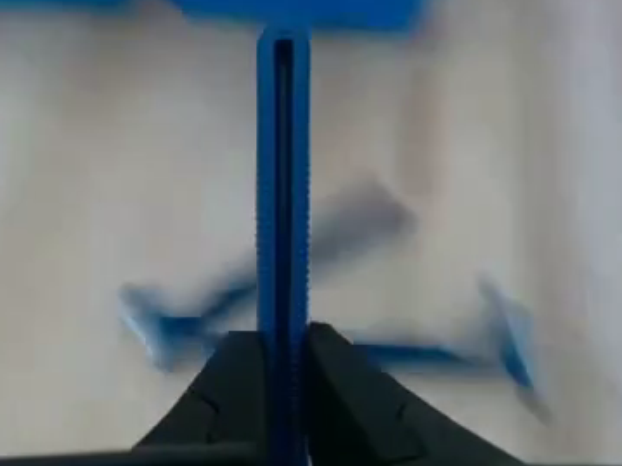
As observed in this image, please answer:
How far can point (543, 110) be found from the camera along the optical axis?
0.22 meters

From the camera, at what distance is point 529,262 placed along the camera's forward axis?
0.19 m

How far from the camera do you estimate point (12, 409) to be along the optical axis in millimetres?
170

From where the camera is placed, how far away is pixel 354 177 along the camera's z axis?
8.18 inches

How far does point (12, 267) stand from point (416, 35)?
0.596 feet

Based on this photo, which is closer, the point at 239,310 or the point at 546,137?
the point at 239,310

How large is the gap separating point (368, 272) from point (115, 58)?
141mm

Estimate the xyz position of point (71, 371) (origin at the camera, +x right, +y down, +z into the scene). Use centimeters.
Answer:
(-7.9, 4.6, 17.6)

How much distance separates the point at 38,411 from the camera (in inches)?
6.69

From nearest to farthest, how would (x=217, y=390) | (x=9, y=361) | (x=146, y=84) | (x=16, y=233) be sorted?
1. (x=217, y=390)
2. (x=9, y=361)
3. (x=16, y=233)
4. (x=146, y=84)

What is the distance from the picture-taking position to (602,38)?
0.767 ft

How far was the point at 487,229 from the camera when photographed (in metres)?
0.20

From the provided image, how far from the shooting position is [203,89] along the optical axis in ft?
0.74

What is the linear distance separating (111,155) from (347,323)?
4.37 inches

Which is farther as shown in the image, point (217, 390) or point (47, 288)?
point (47, 288)

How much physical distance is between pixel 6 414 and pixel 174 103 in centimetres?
13.1

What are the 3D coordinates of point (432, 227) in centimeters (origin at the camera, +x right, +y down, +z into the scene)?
(4.0, -0.2, 19.9)
